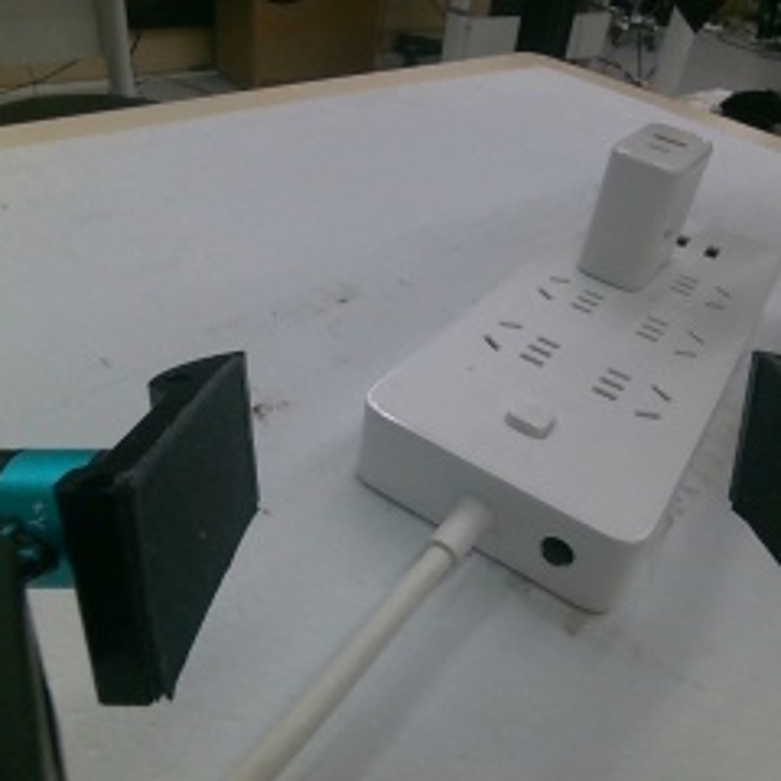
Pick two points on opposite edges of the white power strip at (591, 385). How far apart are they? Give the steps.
Actual span: about 8.5 cm
Opposite edges: (462, 315), (697, 442)
Span in pixels = sqrt((697 - 462)^2 + (442 - 315)^2) = 267 px
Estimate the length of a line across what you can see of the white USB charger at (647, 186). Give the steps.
Actual span: about 6.3 cm
Opposite edges: (608, 284), (671, 127)
Span in pixels = sqrt((671 - 608)^2 + (284 - 127)^2) = 169 px
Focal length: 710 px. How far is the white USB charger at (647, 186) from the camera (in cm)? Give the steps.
Depth = focal length * actual span / span in pixels = 710 * 6.3 / 169 = 26.5 cm
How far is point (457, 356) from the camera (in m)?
0.22
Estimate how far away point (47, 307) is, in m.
0.26
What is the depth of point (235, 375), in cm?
10.1
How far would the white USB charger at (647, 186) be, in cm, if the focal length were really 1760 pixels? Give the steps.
Depth = focal length * actual span / span in pixels = 1760 * 6.3 / 169 = 65.6 cm
